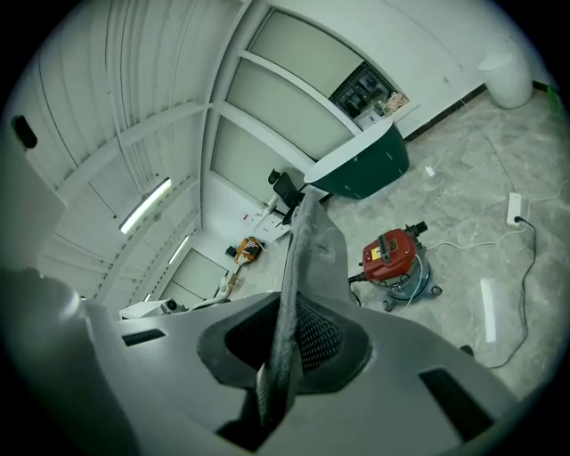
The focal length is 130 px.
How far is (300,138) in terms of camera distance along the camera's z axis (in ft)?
6.482

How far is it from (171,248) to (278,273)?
12.343 feet

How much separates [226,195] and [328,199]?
265.4 centimetres

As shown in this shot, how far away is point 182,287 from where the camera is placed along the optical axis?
4.746 meters

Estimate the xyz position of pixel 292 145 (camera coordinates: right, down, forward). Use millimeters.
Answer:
(126, -1423, 2076)

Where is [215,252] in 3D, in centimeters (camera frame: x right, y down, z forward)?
(-312.7, 104.6, 568.4)

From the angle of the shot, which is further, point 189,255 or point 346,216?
point 189,255

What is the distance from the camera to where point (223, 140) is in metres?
2.367

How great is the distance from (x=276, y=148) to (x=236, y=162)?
1.153 m

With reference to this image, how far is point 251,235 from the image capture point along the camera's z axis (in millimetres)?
4643

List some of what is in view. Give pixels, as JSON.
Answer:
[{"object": "grey fabric", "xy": [305, 248]}]

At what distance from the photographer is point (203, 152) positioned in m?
2.586

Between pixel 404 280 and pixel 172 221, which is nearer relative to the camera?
pixel 404 280

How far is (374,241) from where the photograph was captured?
0.631m

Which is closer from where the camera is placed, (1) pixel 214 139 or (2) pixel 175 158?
(2) pixel 175 158

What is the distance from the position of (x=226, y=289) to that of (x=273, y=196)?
4356 mm

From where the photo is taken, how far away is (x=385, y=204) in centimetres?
119.8

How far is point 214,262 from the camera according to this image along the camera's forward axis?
5.626 meters
